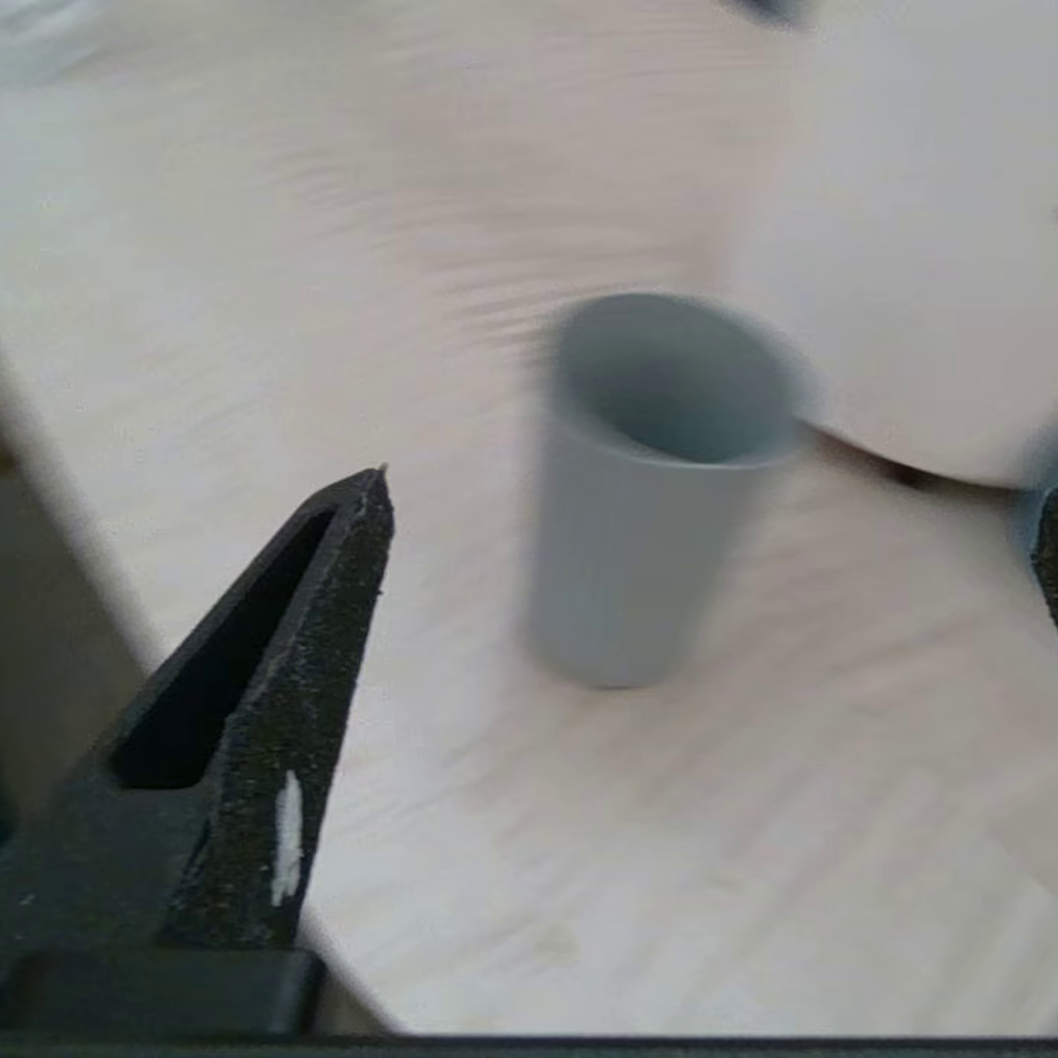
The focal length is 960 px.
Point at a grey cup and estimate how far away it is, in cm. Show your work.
Location: (669, 423)
Opposite edges: (645, 685), (685, 299)
Apparent span = sqrt((685 - 645)^2 + (685 - 299)^2) = 388 px
Physical span ≈ 12.7 cm
Depth = focal length * physical span / apparent span = 960 * 12.7 / 388 = 31.4 cm
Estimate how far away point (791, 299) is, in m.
0.411
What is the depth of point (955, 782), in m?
0.329
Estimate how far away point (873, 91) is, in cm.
34.3
